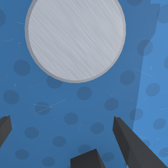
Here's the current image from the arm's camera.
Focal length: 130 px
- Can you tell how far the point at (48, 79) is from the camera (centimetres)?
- Approximately 14.8 cm.
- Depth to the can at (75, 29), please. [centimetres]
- Somewhere near 10.0 cm.
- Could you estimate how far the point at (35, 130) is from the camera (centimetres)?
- 17.0 cm.
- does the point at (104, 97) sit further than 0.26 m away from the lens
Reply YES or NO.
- NO
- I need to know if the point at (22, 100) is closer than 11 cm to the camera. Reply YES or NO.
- NO
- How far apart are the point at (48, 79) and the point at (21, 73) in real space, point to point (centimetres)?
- About 3.1 cm, straight-line.
